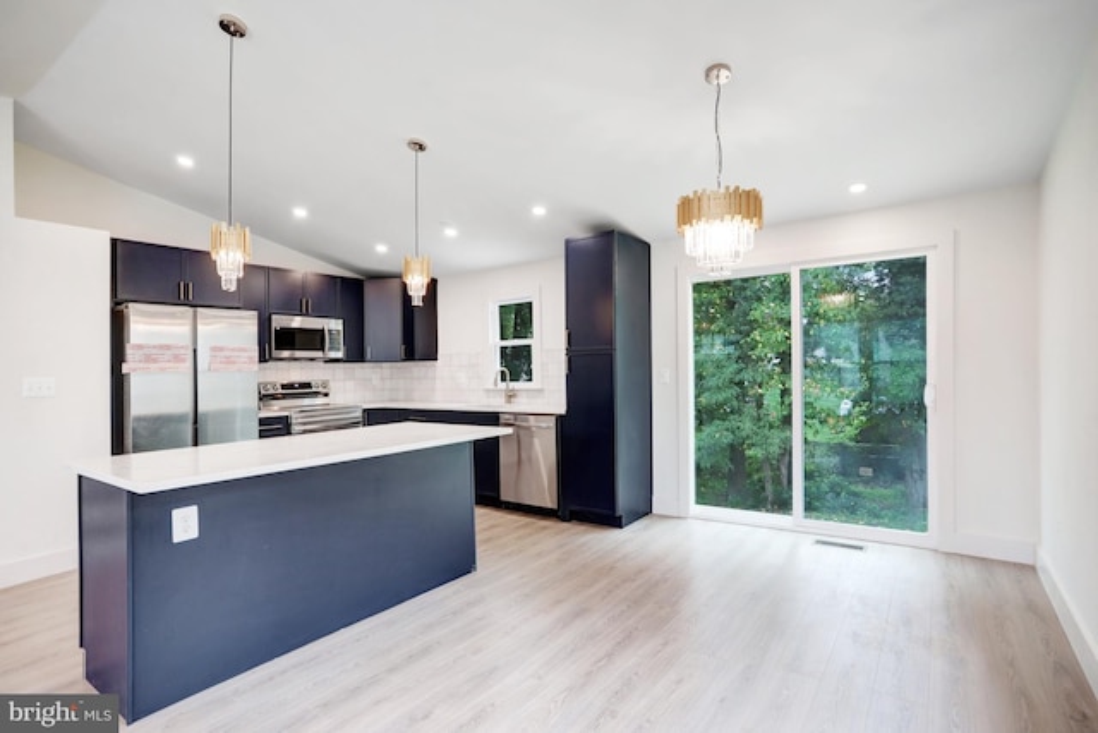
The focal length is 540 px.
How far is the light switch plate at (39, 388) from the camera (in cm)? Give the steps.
Edge pixels: (21, 387), (56, 387)
Physical span ≈ 21.6 cm
Span in the image = 56 - 21 = 35 px
Depth = focal length · physical span / span in the image = 540 · 21.6 / 35 = 333.3 cm
